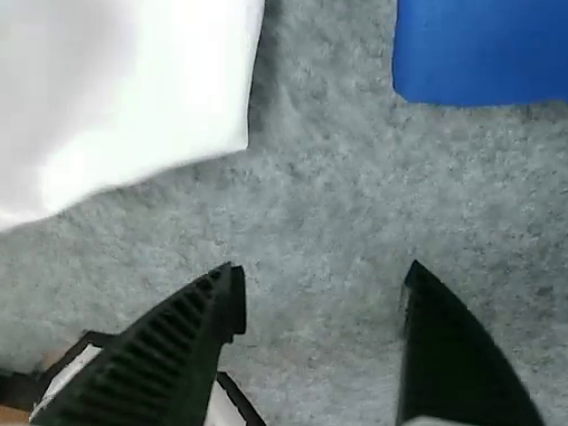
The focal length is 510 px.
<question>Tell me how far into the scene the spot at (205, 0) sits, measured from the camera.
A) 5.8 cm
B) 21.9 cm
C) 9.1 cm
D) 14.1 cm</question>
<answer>D)</answer>
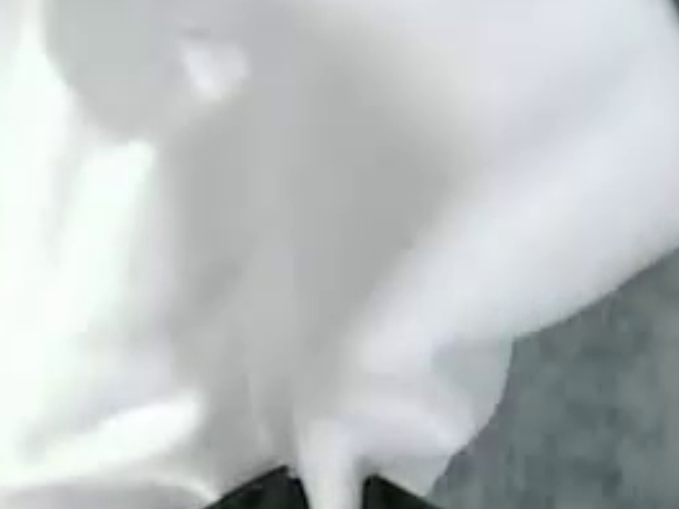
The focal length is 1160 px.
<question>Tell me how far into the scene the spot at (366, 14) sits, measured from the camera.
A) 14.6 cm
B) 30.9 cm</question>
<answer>A)</answer>
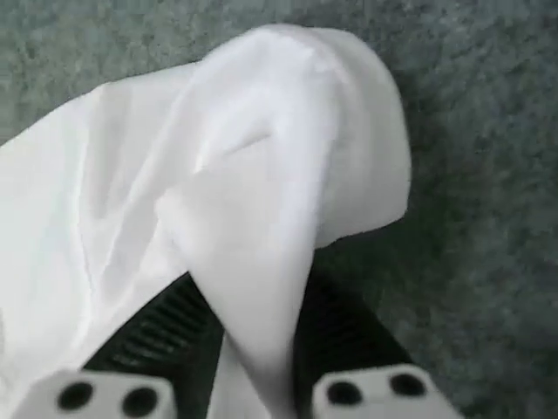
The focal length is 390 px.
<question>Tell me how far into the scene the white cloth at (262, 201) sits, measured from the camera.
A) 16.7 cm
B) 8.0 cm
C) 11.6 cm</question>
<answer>C)</answer>
